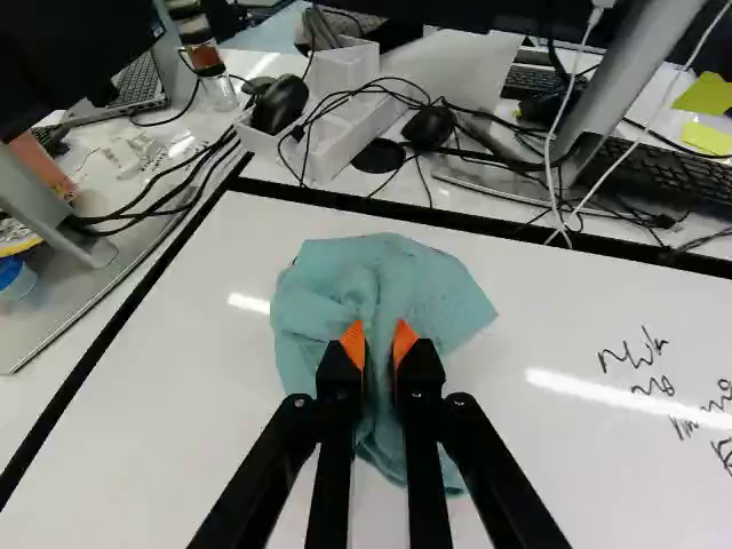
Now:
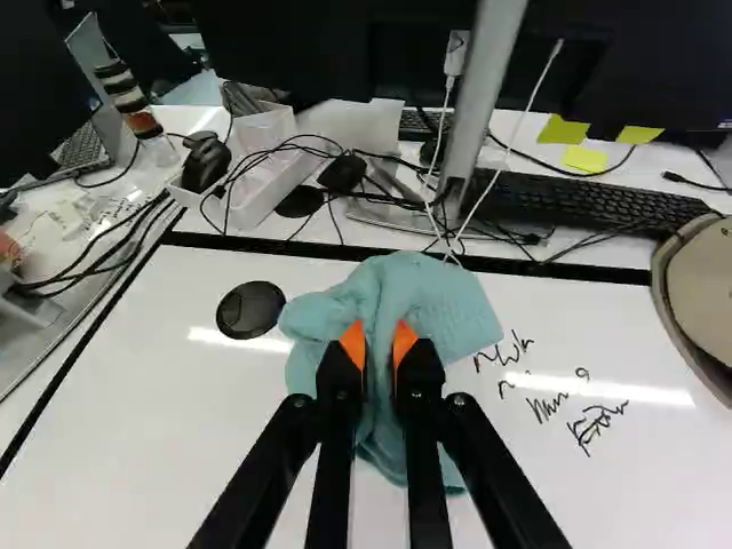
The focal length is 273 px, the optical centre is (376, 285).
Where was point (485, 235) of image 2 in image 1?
[606, 211]
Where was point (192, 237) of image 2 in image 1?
[260, 185]
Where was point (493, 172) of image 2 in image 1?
[611, 139]
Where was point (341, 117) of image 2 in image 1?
[436, 60]
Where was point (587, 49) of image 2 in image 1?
out of view
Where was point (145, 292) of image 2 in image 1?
[212, 239]
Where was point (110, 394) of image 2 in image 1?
[176, 347]
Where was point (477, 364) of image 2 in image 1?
[603, 363]
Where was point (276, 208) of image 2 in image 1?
[352, 161]
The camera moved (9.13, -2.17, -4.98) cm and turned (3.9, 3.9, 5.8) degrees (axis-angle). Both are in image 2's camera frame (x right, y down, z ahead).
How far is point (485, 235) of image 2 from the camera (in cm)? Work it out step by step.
Same point in image 1: (606, 211)
Lens distortion: small
With the camera's turn undone = (606, 211) rotated by (-3.9, -3.9, -5.8) degrees = (565, 214)
Disparity in x = 565 − 485 = 80 px
Pixels from centre = 565 − 376 = 189 px
Depth = (focal length × move right − pixels from centre × move ahead) ÷ disparity = (273 × 9.13 − 189 × (-4.98)) ÷ 80 = (2492.49 − (-941.22)) ÷ 80 = 3433.71 ÷ 80 = 42.9 cm
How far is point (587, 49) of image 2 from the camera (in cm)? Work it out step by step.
Same point in image 1: out of view, so can't triangulate
Depth ≈ 31.2 cm
